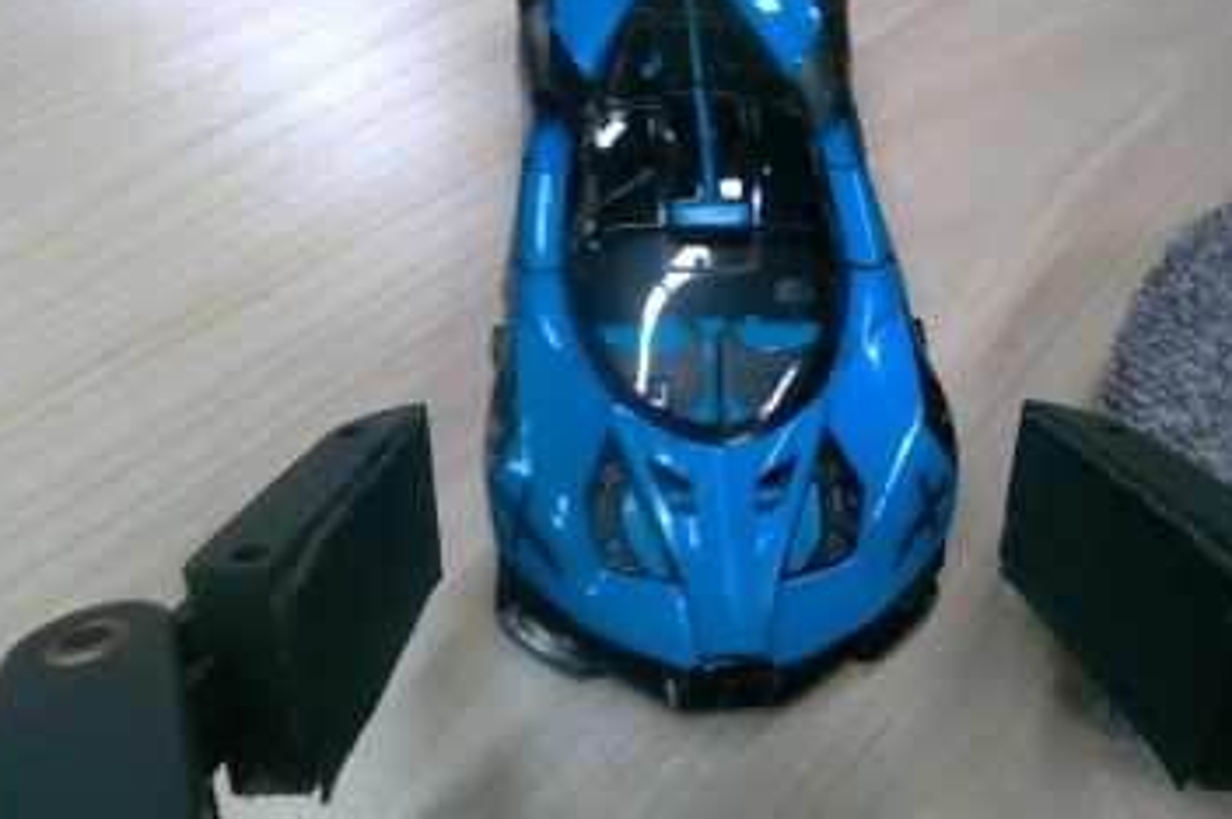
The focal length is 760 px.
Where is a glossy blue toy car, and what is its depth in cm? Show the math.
Pixel: (722, 442)
Edge pixels: (495, 343), (922, 343)
Size in the image = 922 - 495 = 427 px
Real size: about 6.4 cm
Distance from the camera = focal length * real size / size in the image = 760 * 6.4 / 427 = 11.4 cm
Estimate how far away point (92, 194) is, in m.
0.16
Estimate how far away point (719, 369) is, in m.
0.11
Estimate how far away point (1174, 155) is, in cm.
17.4
